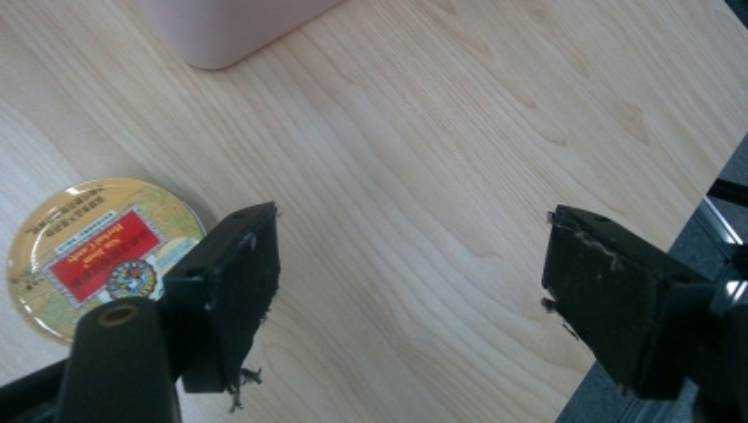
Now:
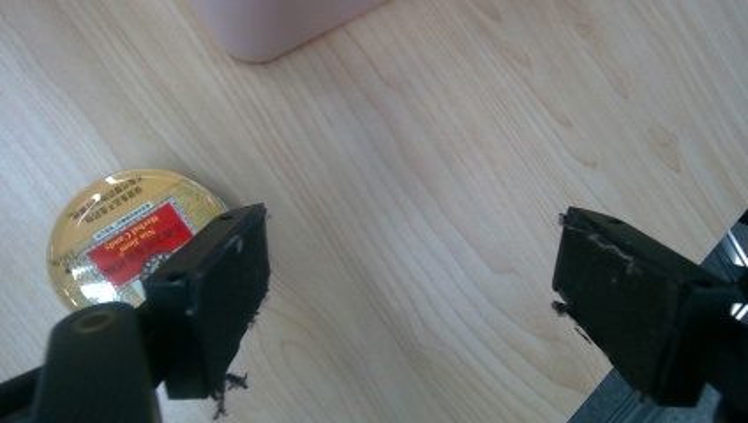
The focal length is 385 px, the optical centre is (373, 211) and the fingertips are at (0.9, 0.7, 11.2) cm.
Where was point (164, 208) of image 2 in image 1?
[128, 216]
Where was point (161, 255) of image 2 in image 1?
[127, 263]
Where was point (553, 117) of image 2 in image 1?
[517, 100]
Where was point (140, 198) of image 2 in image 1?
[102, 207]
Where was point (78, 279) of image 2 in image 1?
[40, 295]
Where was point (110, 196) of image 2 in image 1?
[70, 208]
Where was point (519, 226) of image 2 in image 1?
[496, 209]
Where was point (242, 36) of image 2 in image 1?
[200, 45]
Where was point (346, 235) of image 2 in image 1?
[321, 231]
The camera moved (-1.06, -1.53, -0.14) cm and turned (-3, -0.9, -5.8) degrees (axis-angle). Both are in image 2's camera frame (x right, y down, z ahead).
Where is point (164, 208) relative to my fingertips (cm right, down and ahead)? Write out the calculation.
Match in image 1: (128, 216)
Lens distortion: small
Corrected for the turn = (128, 216) rotated by (3, 0.9, 5.8) degrees = (138, 172)
Shift in y = 172 − 208 = -36 px
Pixels from centre = 172 − 211 = -39 px
Depth = (focal length × move down − pixels from centre × move ahead) / shift = (385 × (-1.53) − (-39) × (-0.14)) / (-36) = (-589.05 − 5.46) / (-36) = -594.51 / (-36) = 16.5 cm
Right of the camera = (x − centre x) × depth / focal length = (164 − 373) × 16.5 / 385 = -9.0 cm
Down from the camera = (y − centre y) × depth / focal length = (208 − 211) × 16.5 / 385 = -0.1 cm
Offset = (right, down, depth) − fingertips = (-9.0, -0.1, 16.5) − (0.9, 0.7, 11.2) = (-9.9, -0.8, 5.3) cm
Between the fingers? no
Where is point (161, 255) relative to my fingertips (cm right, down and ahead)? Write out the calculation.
Match in image 1: (127, 263)
Lens distortion: small
Corrected for the turn = (127, 263) rotated by (3, 0.9, 5.8) degrees = (133, 218)
Shift in y = 218 − 255 = -37 px
Pixels from centre = 218 − 211 = 7 px
Depth = (focal length × move down − pixels from centre × move ahead) / shift = (385 × (-1.53) − 7 × (-0.14)) / (-37) = (-589.05 − (-0.98)) / (-37) = -588.07 / (-37) = 15.9 cm
Right of the camera = (x − centre x) × depth / focal length = (161 − 373) × 15.9 / 385 = -8.8 cm
Down from the camera = (y − centre y) × depth / focal length = (255 − 211) × 15.9 / 385 = 1.8 cm
Offset = (right, down, depth) − fingertips = (-8.8, 1.8, 15.9) − (0.9, 0.7, 11.2) = (-9.7, 1.1, 4.7) cm
Between the fingers? no
